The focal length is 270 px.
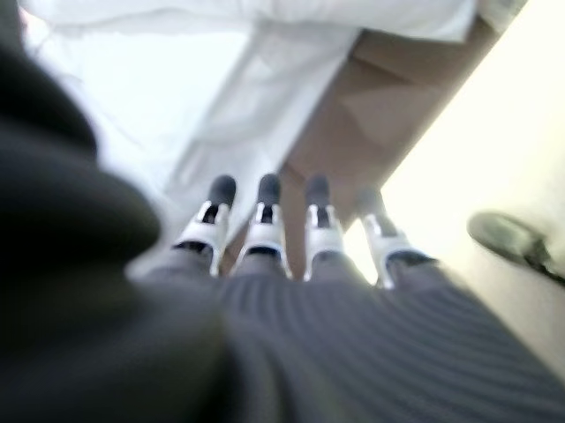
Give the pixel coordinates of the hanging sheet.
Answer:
(177, 79)

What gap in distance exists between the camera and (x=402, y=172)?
456 millimetres

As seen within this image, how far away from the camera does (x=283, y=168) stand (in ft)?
1.58

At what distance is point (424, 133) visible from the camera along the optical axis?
442 mm

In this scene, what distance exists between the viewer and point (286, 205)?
0.46m

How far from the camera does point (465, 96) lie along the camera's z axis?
0.44m

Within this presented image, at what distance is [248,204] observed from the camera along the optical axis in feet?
1.57

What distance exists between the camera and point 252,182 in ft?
1.55
